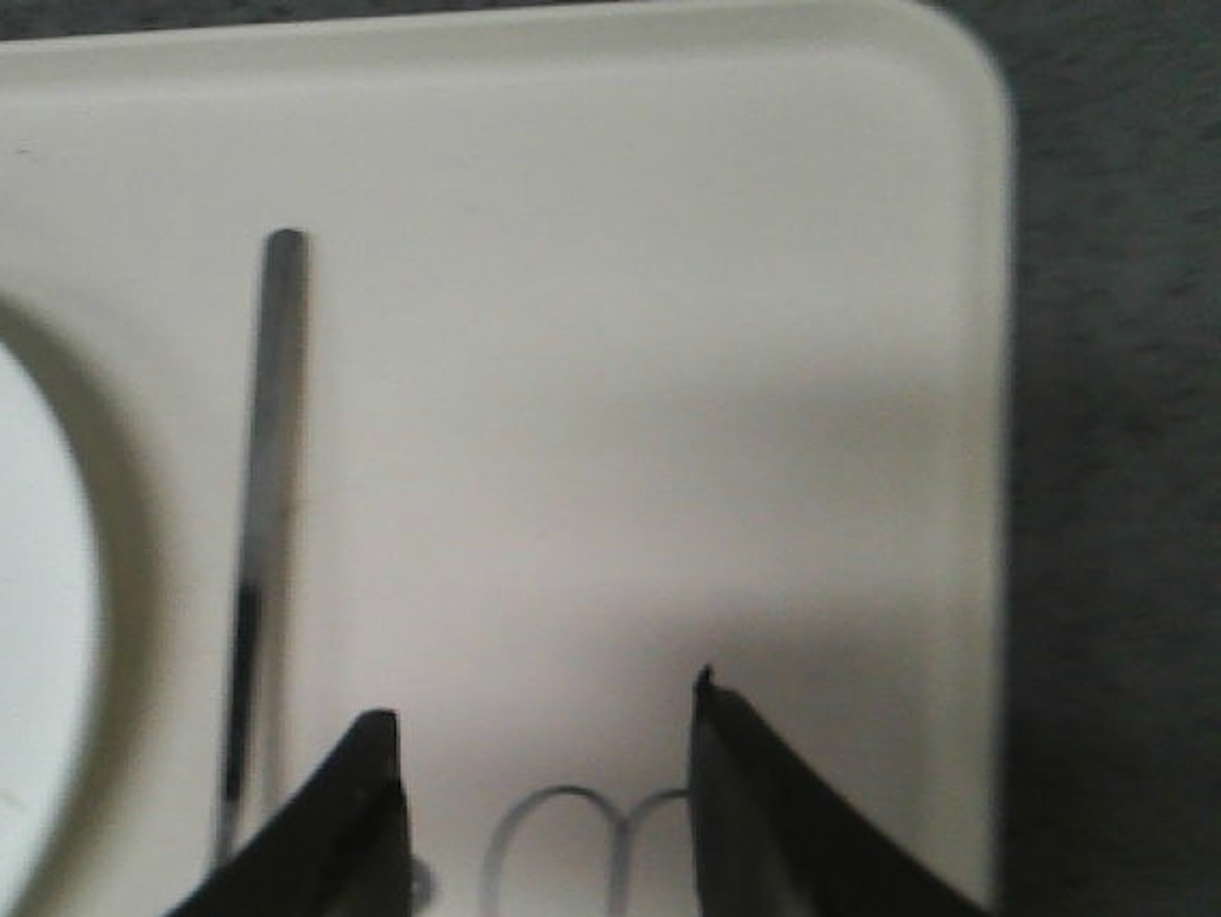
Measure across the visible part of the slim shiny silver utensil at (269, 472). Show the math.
Actual size ~ 12.9 cm
Edge pixels: (237, 836), (291, 230)
Size in the image = sqrt((291 - 237)**2 + (836 - 230)**2) = 608 px
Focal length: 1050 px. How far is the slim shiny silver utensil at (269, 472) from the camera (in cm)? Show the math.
Depth = focal length * actual size / size in the image = 1050 * 12.9 / 608 = 22.3 cm
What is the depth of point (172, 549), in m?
0.225
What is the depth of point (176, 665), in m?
0.219
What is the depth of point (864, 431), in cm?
20.7
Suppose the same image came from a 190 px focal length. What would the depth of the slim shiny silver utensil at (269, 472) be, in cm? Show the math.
Depth = focal length * actual size / size in the image = 190 * 12.9 / 608 = 4.0 cm
